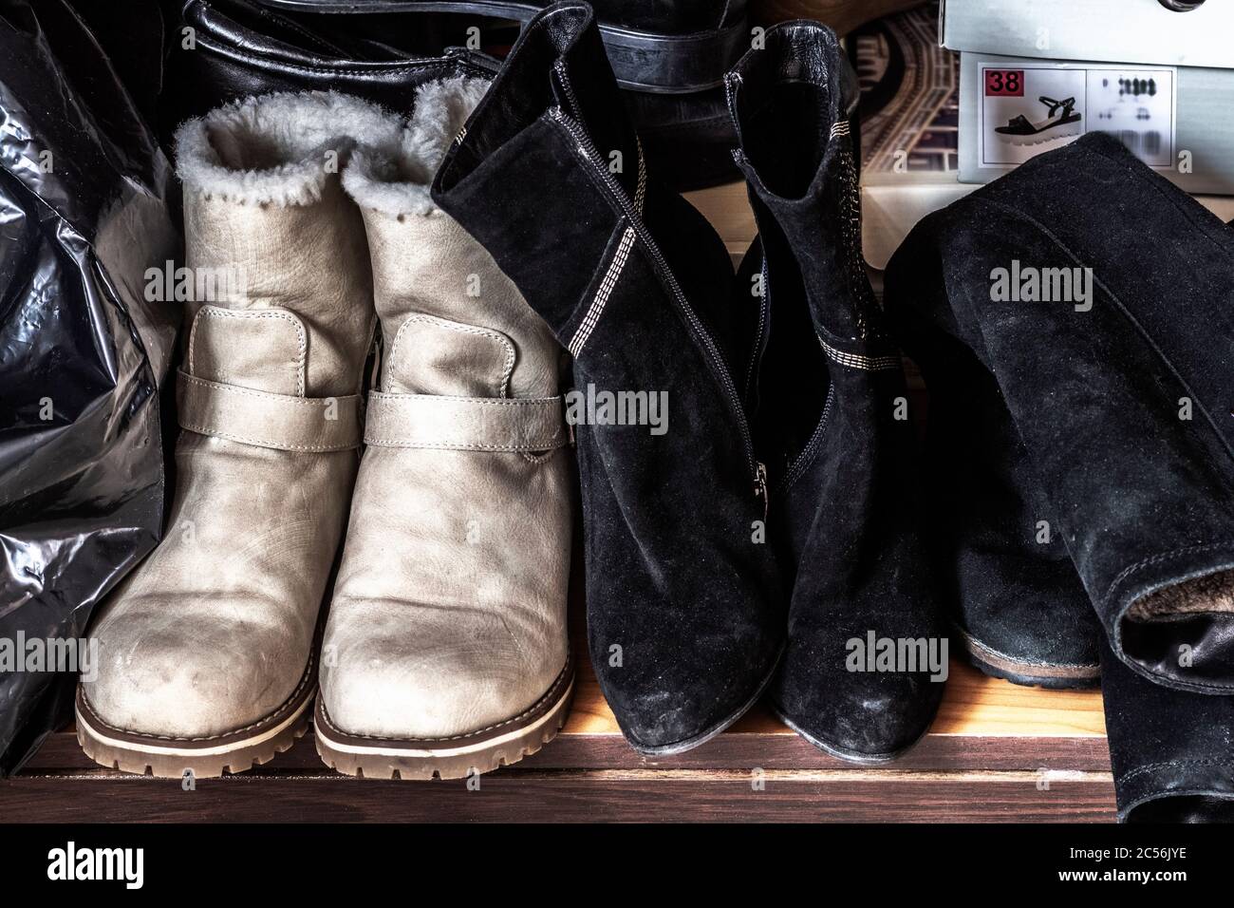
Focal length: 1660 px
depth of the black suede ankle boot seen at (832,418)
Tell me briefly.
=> Approximately 0.732 meters.
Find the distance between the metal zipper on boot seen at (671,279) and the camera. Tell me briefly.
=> 0.695 meters, roughly.
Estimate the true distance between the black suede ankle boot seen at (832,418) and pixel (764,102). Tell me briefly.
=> Estimated: 0.141 meters.
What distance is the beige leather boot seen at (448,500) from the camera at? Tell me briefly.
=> 0.759 meters, roughly.
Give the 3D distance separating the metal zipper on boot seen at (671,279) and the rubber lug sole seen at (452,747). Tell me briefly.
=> Roughly 0.220 meters.
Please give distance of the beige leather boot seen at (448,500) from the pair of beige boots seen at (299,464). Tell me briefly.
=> That's roughly 0.077 meters.
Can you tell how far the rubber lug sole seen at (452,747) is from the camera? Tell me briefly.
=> Roughly 0.708 meters from the viewpoint.
